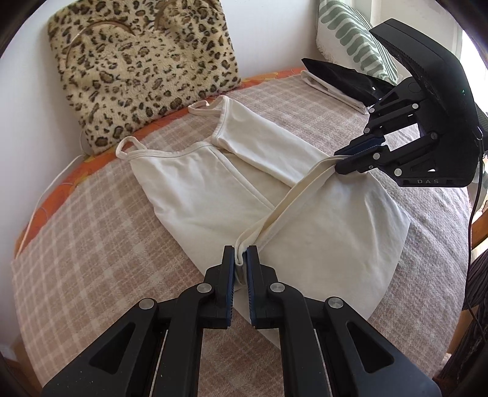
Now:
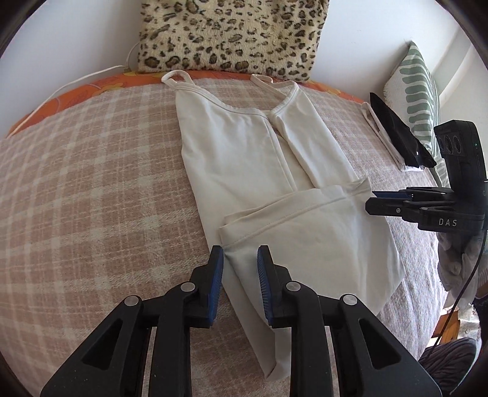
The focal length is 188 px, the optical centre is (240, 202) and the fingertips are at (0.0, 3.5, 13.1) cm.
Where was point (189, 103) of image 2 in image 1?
[143, 167]
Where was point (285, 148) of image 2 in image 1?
[237, 162]
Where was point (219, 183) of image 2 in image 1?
[193, 223]
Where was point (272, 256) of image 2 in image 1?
[259, 259]
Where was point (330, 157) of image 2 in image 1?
[282, 147]
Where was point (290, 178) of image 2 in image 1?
[251, 189]
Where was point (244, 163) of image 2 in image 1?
[207, 196]
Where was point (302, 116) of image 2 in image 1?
[241, 124]
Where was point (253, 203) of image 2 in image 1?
[229, 227]
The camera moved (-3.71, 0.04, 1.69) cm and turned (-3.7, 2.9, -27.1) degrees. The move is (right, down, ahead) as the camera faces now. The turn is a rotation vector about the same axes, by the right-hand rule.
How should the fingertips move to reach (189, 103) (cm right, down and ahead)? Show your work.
Same point in image 1: (143, 167)
Lens distortion: too large to triangulate
Estimated depth ≈ 17.1 cm
Right of the camera ≈ -5.3 cm
Down from the camera ≈ -10.3 cm
Offset = (right, down, depth) − fingertips = (-5.3, -10.3, 17.1) − (0.0, 3.5, 13.1) = (-5.3, -13.8, 4.0) cm
Between the fingers? no
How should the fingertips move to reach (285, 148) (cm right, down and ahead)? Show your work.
Same point in image 1: (237, 162)
Lens distortion: small
Corrected for the turn = (237, 162) rotated by (3.7, -2.9, 27.1) degrees = (249, 150)
Shift in x = 249 − 285 = -36 px
Pixels from centre = 249 − 240 = 9 px
Depth = (focal length × move right − pixels from centre × move ahead) / shift = (188 × (-3.71) − 9 × 1.69) / (-36) = (-697.48 − 15.21) / (-36) = -712.69 / (-36) = 19.8 cm
Right of the camera ≈ 4.9 cm
Down from the camera ≈ -6.0 cm
Offset = (right, down, depth) − fingertips = (4.9, -6.0, 19.8) − (0.0, 3.5, 13.1) = (4.9, -9.5, 6.7) cm
Between the fingers? no
